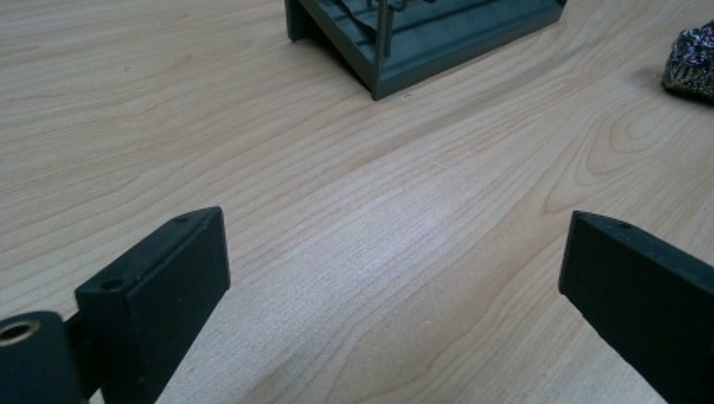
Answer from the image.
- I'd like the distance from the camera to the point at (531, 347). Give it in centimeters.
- 12.9 cm.
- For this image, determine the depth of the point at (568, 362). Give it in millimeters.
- 126 mm.
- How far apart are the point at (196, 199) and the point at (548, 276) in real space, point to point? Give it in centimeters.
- 15.3 cm.
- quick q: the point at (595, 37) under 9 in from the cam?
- No.
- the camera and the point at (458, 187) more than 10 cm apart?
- Yes.
